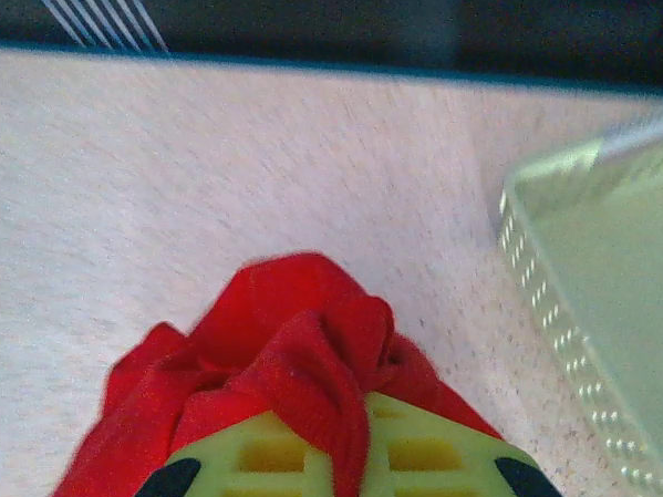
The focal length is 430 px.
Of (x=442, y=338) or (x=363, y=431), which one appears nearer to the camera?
(x=363, y=431)

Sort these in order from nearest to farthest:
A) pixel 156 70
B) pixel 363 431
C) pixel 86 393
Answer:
pixel 363 431, pixel 86 393, pixel 156 70

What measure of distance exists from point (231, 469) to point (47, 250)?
1.304 ft

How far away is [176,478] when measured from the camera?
0.195 ft

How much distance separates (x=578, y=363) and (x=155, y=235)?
329mm

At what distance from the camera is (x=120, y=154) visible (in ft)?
1.349

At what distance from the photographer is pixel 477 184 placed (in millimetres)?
340

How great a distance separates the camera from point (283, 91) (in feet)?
1.342

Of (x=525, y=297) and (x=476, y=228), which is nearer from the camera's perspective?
(x=525, y=297)

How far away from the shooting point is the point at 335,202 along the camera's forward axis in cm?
35.4

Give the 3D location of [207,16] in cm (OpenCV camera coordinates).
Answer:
(-11.8, -22.1, 41.1)

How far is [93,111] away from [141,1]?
0.381 ft

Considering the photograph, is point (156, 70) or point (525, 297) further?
point (156, 70)

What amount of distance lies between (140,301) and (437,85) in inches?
12.30

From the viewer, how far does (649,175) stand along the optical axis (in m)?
0.320

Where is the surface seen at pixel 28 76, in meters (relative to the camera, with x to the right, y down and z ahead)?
(-0.331, -0.188, 0.476)

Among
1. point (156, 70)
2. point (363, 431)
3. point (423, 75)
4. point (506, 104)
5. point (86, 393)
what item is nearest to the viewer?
point (363, 431)

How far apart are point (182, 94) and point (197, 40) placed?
6.4cm

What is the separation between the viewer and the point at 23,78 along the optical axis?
1.561ft

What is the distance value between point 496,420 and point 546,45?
0.295 m

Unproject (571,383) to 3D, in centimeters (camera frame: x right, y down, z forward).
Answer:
(15.5, 8.7, 27.4)

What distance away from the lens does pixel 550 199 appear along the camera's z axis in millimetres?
303

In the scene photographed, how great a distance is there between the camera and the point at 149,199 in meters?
0.385
